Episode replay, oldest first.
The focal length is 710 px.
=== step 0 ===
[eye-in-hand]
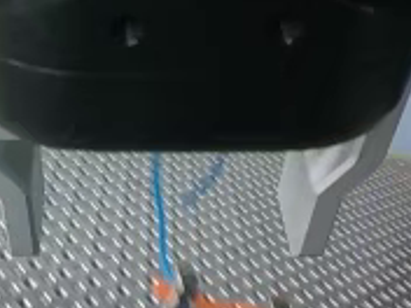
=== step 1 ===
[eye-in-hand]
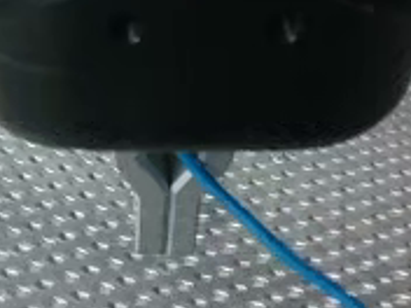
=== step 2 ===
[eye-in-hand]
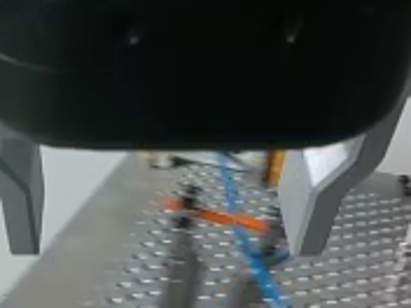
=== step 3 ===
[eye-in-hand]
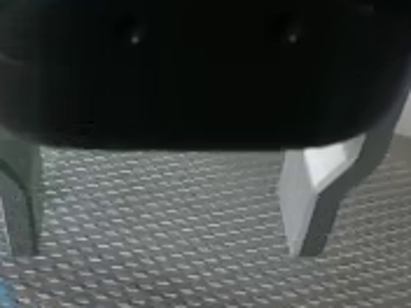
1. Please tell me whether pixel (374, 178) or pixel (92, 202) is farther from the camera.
pixel (374, 178)
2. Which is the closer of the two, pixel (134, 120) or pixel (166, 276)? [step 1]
pixel (134, 120)
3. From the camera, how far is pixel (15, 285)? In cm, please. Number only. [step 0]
42.2
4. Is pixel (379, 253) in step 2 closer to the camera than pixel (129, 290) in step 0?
No
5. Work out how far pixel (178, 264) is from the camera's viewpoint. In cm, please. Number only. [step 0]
50.9
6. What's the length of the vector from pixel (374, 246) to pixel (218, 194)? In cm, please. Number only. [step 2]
13.3
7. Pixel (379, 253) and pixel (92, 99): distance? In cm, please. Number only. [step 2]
52.4
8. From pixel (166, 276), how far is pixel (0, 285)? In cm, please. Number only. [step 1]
9.2
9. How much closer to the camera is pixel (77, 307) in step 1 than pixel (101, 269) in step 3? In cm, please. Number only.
20.9
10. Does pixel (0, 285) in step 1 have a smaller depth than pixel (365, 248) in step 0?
Yes
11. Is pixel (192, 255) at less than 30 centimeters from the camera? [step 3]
No
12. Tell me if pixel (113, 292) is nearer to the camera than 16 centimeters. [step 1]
No
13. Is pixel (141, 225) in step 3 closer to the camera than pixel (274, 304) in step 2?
No
